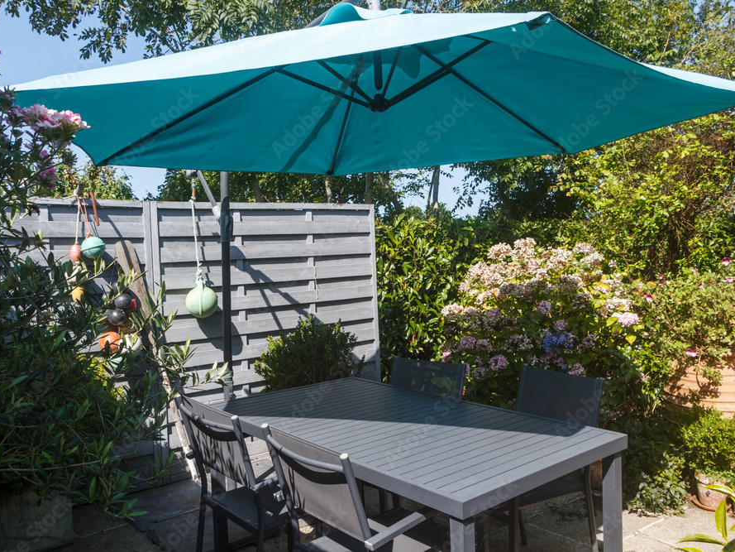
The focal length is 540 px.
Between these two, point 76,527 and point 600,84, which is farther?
point 76,527

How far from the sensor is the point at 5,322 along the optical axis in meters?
1.77

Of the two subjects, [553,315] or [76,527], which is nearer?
[76,527]

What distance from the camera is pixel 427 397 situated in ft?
10.2

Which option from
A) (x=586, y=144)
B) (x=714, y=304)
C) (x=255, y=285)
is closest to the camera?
(x=586, y=144)

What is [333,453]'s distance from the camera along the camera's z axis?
74.2 inches

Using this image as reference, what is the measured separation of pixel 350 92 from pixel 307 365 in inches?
85.1

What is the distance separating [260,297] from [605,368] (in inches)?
107

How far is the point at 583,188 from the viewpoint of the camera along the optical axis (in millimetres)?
5869

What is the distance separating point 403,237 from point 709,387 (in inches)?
119

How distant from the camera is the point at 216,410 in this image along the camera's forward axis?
102 inches

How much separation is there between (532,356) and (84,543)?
3.10 metres

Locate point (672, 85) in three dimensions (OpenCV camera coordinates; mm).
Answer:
(1182, -737, 2081)

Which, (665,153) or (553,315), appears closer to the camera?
(553,315)

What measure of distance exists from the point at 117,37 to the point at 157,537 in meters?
12.1

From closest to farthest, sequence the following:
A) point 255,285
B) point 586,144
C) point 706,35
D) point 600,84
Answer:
1. point 600,84
2. point 586,144
3. point 255,285
4. point 706,35

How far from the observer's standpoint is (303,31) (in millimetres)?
1863

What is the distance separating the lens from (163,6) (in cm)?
1051

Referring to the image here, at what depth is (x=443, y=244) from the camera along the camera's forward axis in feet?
18.6

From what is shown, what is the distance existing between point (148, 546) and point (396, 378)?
5.79 ft

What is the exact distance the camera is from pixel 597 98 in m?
2.44

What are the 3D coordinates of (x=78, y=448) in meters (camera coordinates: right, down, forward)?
(-0.88, 0.52, 1.64)

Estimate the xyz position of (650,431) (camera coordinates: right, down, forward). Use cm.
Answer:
(186, 102, 352)
